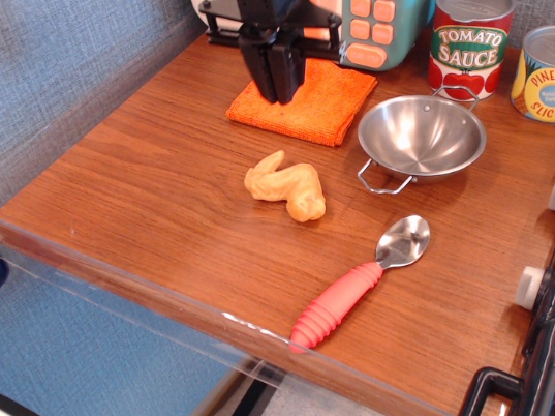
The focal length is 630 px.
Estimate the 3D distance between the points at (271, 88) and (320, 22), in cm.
7.4
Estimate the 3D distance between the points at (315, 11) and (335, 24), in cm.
2.1
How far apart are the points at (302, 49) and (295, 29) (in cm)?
1.3
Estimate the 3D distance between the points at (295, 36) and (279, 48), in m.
0.013
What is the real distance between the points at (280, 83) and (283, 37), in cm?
3.3
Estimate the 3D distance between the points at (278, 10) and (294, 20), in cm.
1.1
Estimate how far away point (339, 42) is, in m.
0.403
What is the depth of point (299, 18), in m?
0.396
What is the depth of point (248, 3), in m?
0.392
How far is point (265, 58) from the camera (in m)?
0.429
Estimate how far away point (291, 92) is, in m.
0.431
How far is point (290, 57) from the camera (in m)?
0.408
